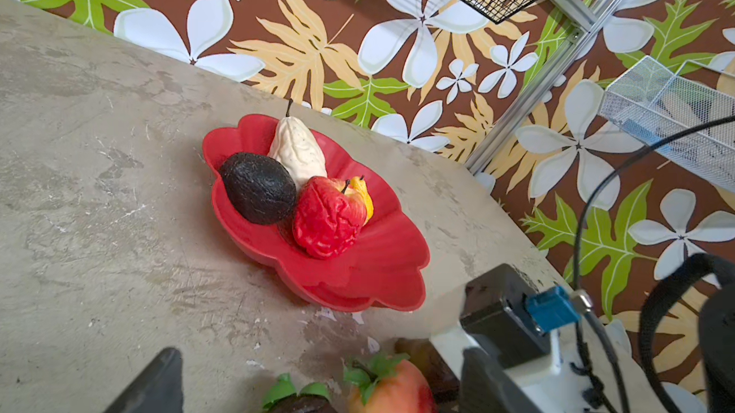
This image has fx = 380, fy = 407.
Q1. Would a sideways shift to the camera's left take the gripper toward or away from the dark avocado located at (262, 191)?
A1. Toward

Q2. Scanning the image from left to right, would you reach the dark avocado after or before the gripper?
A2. Before

